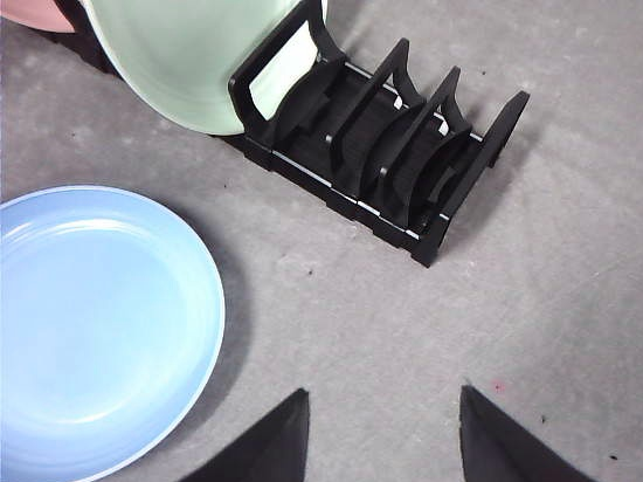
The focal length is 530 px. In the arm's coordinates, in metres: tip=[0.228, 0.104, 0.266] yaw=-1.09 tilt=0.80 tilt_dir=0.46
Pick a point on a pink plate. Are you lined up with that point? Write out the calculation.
Pink plate: at (32, 18)
Where the gripper would land, going straight down: (368, 481)
Offset right in the image ≈ -0.257 m
Offset up in the image ≈ 0.309 m
Image right, in the arm's axes = (cos(yaw), sin(yaw)) = (cos(-1.09), sin(-1.09)) = (0.462, -0.887)
Image up, in the arm's axes = (-sin(yaw), cos(yaw)) = (0.887, 0.462)
Move = offset right × image right + offset up × image up = -0.257 × (0.462, -0.887) + 0.309 × (0.887, 0.462) = (0.155, 0.371) m
Target = tip + move = (0.228, 0.104) + (0.155, 0.371) = (0.383, 0.475) m
Length of the move = √(0.155² + 0.371²) = 0.402 m
Lined up (within 0.02 m)? 0.402 ≥ 0.02, so no
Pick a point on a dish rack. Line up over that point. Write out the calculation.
Dish rack: at (393, 158)
Where the gripper would land, going straight down: (368, 481)
Offset right in the image ≈ 0.010 m
Offset up in the image ≈ 0.192 m
Image right, in the arm's axes = (cos(yaw), sin(yaw)) = (cos(-1.09), sin(-1.09)) = (0.462, -0.887)
Image up, in the arm's axes = (-sin(yaw), cos(yaw)) = (0.887, 0.462)
Move = offset right × image right + offset up × image up = 0.010 × (0.462, -0.887) + 0.192 × (0.887, 0.462) = (0.175, 0.080) m
Target = tip + move = (0.228, 0.104) + (0.175, 0.080) = (0.403, 0.184) m
Length of the move = √(0.175² + 0.080²) = 0.192 m
Lined up already (within 0.02 m)? 0.192 ≥ 0.02, so no
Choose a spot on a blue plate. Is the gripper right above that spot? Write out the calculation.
Blue plate: at (112, 316)
Where the gripper would land, going straight down: (368, 481)
Offset right in the image ≈ -0.176 m
Offset up in the image ≈ 0.101 m
Image right, in the arm's axes = (cos(yaw), sin(yaw)) = (cos(-1.09), sin(-1.09)) = (0.462, -0.887)
Image up, in the arm's axes = (-sin(yaw), cos(yaw)) = (0.887, 0.462)
Move = offset right × image right + offset up × image up = -0.176 × (0.462, -0.887) + 0.101 × (0.887, 0.462) = (0.008, 0.203) m
Target = tip + move = (0.228, 0.104) + (0.008, 0.203) = (0.236, 0.307) m
Length of the move = √(0.008² + 0.203²) = 0.203 m
Lined up (within 0.02 m)? 0.203 ≥ 0.02, so no
